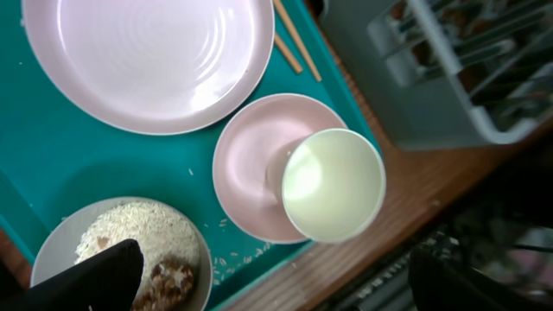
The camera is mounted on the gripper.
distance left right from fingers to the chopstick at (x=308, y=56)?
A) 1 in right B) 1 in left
A) 1 in right
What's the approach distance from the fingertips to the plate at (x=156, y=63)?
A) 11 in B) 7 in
B) 7 in
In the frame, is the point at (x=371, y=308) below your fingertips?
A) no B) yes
B) yes
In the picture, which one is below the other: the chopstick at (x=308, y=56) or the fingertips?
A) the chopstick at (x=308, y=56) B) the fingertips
B) the fingertips
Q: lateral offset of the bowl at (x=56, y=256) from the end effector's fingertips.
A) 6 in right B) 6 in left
B) 6 in left
